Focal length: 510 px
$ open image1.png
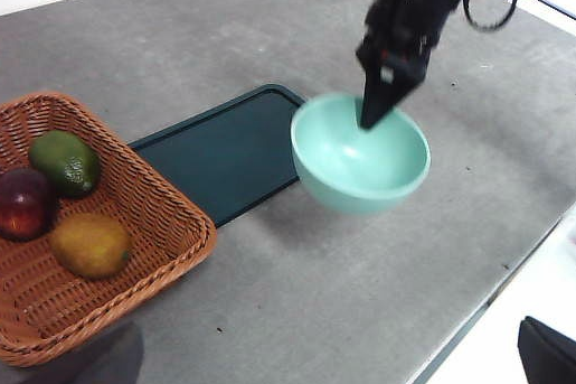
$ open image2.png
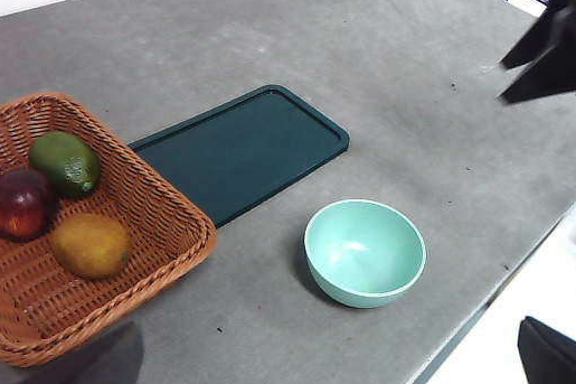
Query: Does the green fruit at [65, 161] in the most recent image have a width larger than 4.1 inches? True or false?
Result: false
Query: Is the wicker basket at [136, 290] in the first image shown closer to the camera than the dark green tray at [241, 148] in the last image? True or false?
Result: true
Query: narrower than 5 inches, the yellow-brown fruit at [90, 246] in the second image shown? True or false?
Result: true
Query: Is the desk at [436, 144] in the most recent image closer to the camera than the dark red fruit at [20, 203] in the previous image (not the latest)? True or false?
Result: false
